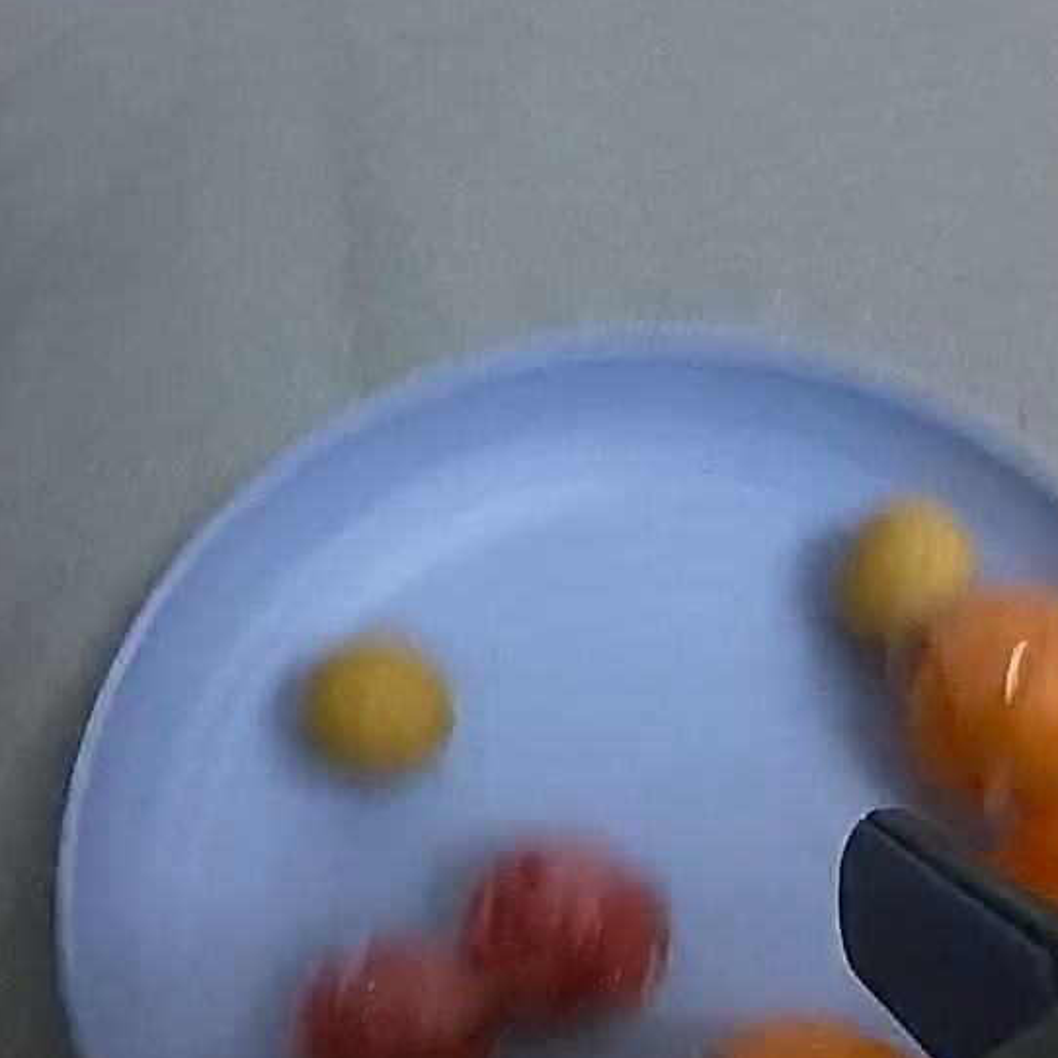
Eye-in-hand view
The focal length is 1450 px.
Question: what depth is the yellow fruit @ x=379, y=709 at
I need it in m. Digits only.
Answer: 0.243

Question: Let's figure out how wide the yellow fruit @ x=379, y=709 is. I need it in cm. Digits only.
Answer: 2.6

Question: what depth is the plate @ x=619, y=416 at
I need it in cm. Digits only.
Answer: 27.4

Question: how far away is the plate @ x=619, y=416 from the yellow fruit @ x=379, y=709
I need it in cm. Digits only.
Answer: 7.5

